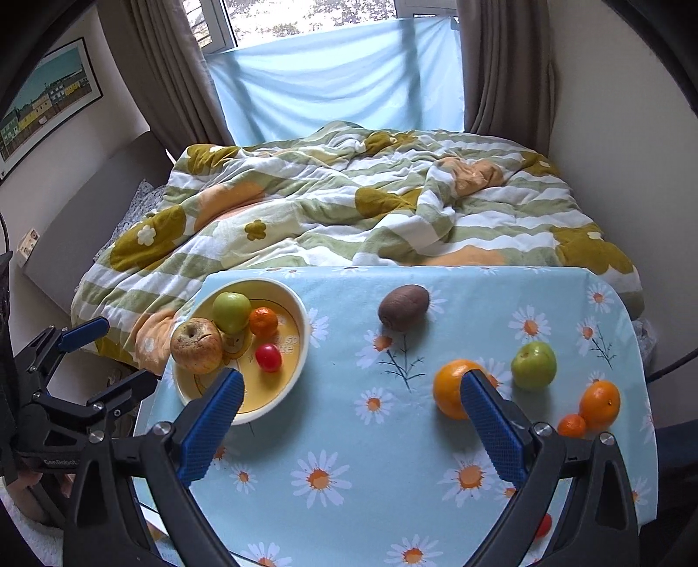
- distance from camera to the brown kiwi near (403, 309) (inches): 12
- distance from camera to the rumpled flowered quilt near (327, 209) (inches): 29
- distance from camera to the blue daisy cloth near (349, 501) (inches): 8
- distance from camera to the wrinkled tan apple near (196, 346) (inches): 11
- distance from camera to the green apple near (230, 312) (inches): 12
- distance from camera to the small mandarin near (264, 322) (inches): 12
